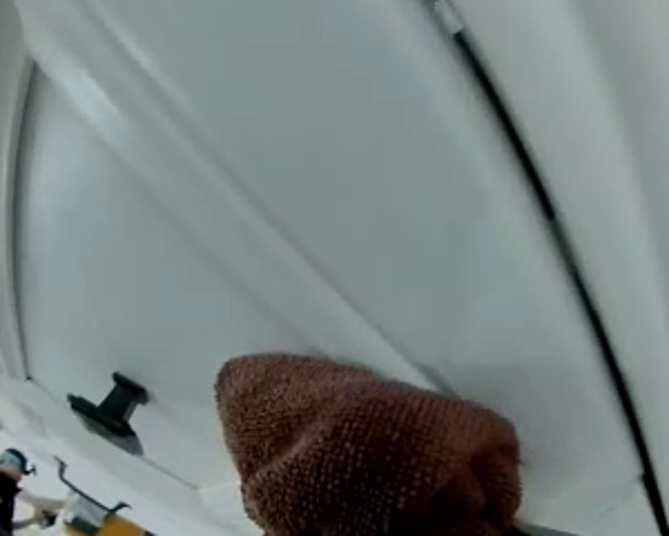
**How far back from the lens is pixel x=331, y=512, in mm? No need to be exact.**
Approx. 72 mm.

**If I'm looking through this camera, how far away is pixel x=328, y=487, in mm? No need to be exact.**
Approx. 74 mm.

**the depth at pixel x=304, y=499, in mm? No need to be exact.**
Approx. 75 mm.

